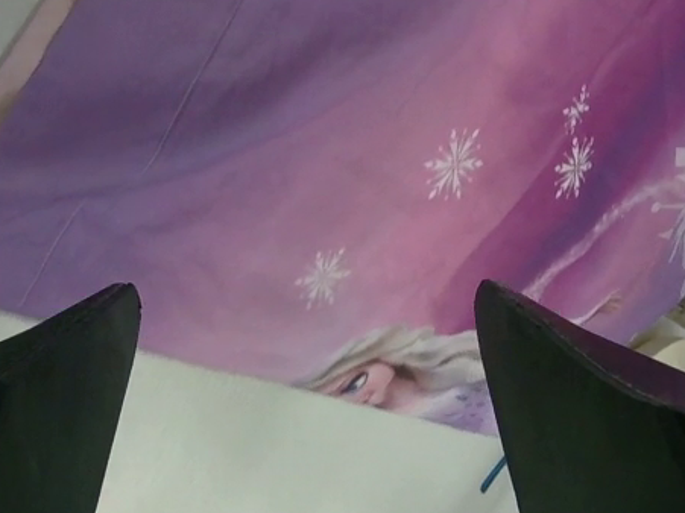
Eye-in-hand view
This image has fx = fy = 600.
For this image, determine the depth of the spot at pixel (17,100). I'd say 18.1 centimeters.
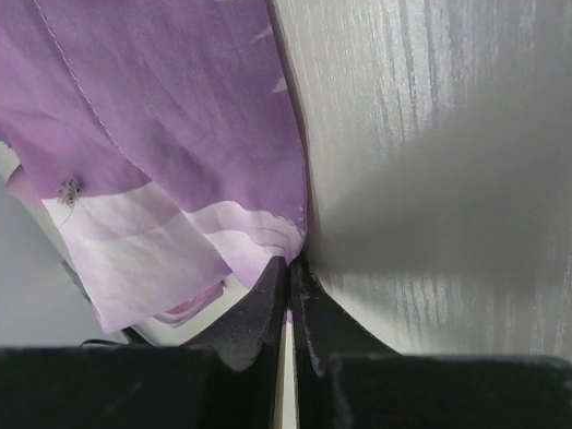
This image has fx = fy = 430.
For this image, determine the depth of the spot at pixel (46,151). I'd say 14.9 centimeters.
